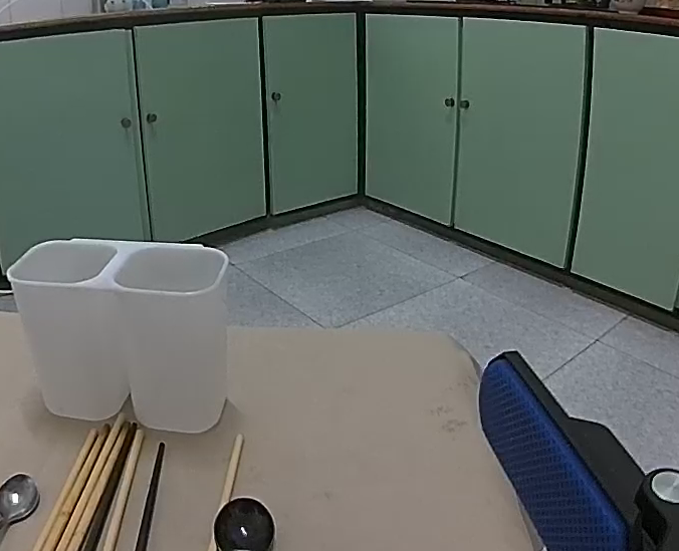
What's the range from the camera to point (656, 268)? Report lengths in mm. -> Estimated at 1505 mm.
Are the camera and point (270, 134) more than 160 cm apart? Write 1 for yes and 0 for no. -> 1
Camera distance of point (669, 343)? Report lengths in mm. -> The depth is 1467 mm.
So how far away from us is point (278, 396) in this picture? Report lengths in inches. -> I'd say 19.0 in.
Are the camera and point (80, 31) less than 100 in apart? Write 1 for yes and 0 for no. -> 1
